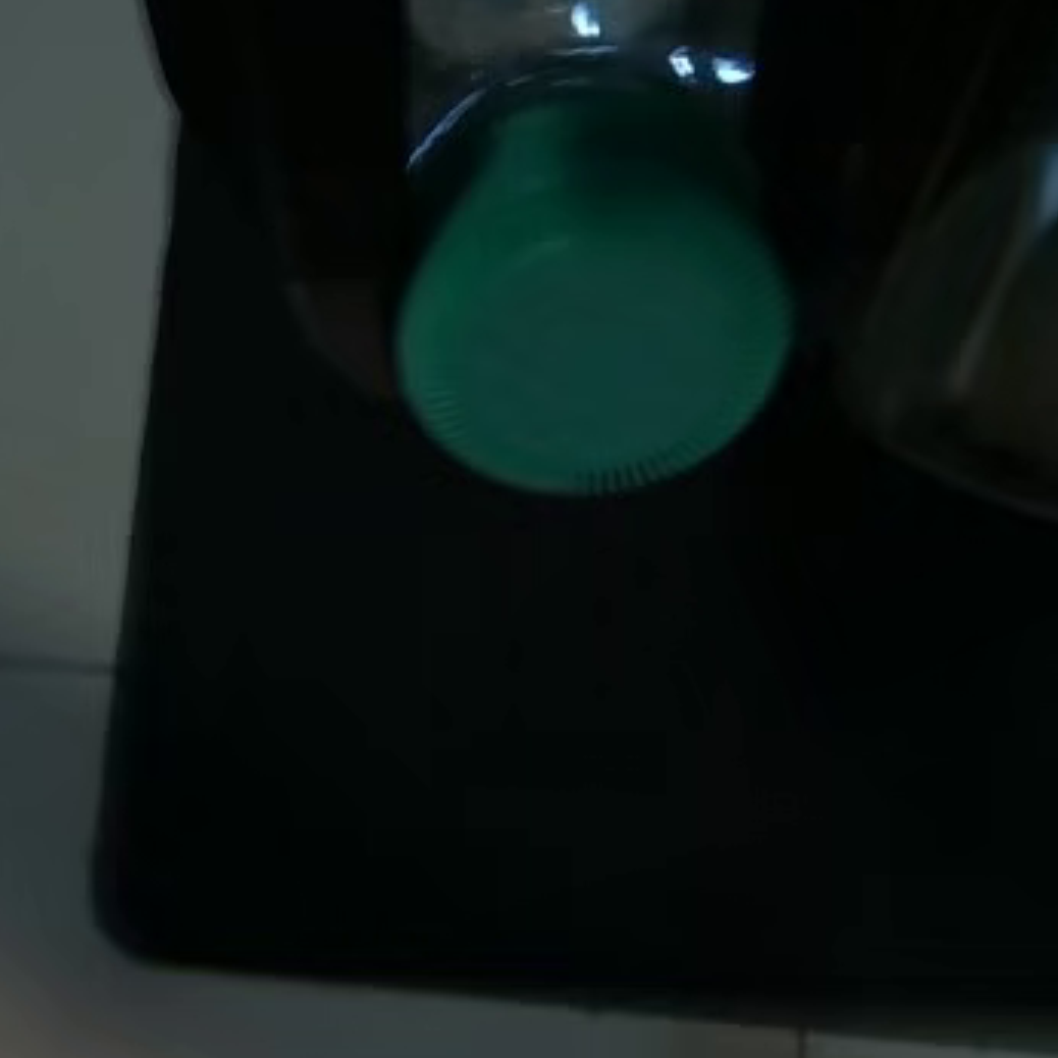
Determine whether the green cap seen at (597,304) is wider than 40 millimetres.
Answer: no
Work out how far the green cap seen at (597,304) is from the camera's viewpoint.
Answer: around 8.2 centimetres
